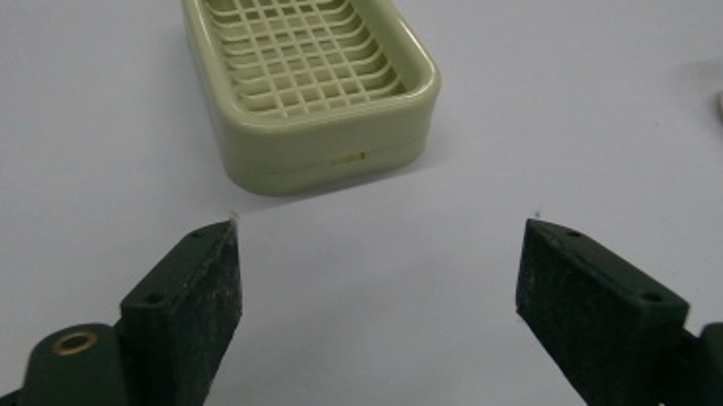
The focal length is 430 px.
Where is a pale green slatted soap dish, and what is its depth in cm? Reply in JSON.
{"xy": [319, 75], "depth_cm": 18.0}
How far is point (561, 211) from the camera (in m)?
0.17
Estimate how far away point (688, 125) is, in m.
0.20
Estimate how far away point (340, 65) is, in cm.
18.1
